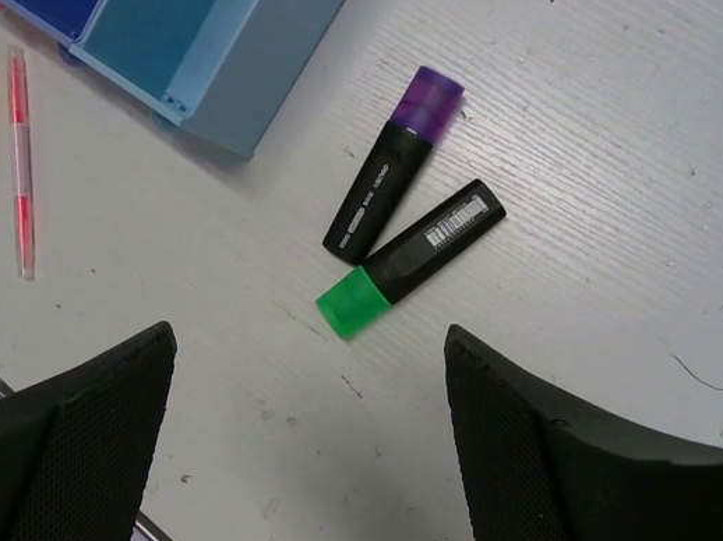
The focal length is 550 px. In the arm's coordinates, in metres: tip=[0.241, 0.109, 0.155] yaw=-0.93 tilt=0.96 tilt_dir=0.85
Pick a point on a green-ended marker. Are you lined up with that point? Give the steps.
Green-ended marker: pixel (415, 254)
Going straight down, the gripper lands at: (396, 318)
Error right in the image ≈ 0.012 m
Error up in the image ≈ 0.032 m
Image right, in the arm's axes = (cos(yaw), sin(yaw)) = (cos(-0.93), sin(-0.93)) = (0.598, -0.802)
Image up, in the arm's axes = (-sin(yaw), cos(yaw)) = (0.802, 0.598)
Move = error right * image right + error up * image up = 0.012 * (0.598, -0.802) + 0.032 * (0.802, 0.598) = (0.033, 0.010) m
Target = tip + move = (0.241, 0.109) + (0.033, 0.010) = (0.274, 0.119) m
Length of the move = sqrt(0.033^2 + 0.010^2) = 0.034 m
Lined up (within 0.02 m)? 0.034 >= 0.02, so no
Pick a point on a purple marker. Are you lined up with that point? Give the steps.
Purple marker: pixel (395, 162)
Going straight down, the gripper lands at: (396, 318)
Error right in the image ≈ 0.001 m
Error up in the image ≈ 0.079 m
Image right, in the arm's axes = (cos(yaw), sin(yaw)) = (cos(-0.93), sin(-0.93)) = (0.598, -0.802)
Image up, in the arm's axes = (-sin(yaw), cos(yaw)) = (0.802, 0.598)
Move = error right * image right + error up * image up = 0.001 * (0.598, -0.802) + 0.079 * (0.802, 0.598) = (0.064, 0.046) m
Target = tip + move = (0.241, 0.109) + (0.064, 0.046) = (0.305, 0.155) m
Length of the move = sqrt(0.064^2 + 0.046^2) = 0.079 m
Lined up (within 0.02 m)? 0.079 >= 0.02, so no
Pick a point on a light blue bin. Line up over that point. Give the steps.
Light blue bin: pixel (288, 31)
Going straight down, the gripper lands at: (396, 318)
Error right in the image ≈ -0.049 m
Error up in the image ≈ 0.142 m
Image right, in the arm's axes = (cos(yaw), sin(yaw)) = (cos(-0.93), sin(-0.93)) = (0.598, -0.802)
Image up, in the arm's axes = (-sin(yaw), cos(yaw)) = (0.802, 0.598)
Move = error right * image right + error up * image up = -0.049 * (0.598, -0.802) + 0.142 * (0.802, 0.598) = (0.085, 0.124) m
Target = tip + move = (0.241, 0.109) + (0.085, 0.124) = (0.326, 0.233) m
Length of the move = sqrt(0.085^2 + 0.124^2) = 0.150 m
Lined up before the move (within 0.02 m)? 0.150 >= 0.02, so no
